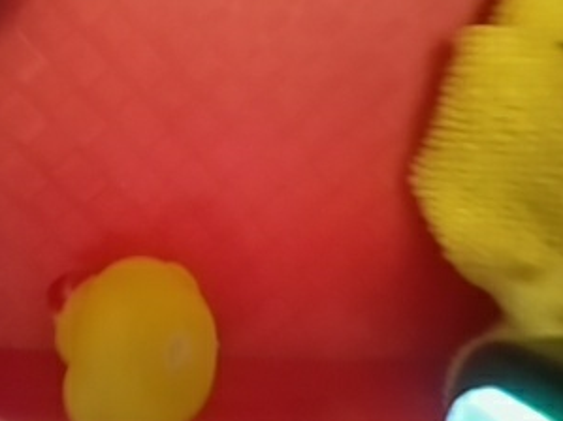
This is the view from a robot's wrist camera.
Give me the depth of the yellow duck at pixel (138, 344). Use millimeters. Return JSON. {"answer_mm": 107}
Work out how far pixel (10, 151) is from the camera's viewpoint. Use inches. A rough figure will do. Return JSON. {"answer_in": 5}
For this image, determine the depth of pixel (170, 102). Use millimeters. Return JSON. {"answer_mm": 120}
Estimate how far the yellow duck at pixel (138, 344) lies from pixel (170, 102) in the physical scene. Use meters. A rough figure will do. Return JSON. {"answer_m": 0.05}
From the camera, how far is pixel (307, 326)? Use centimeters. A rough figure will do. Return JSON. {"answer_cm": 14}
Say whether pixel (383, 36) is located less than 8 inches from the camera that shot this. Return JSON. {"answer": true}
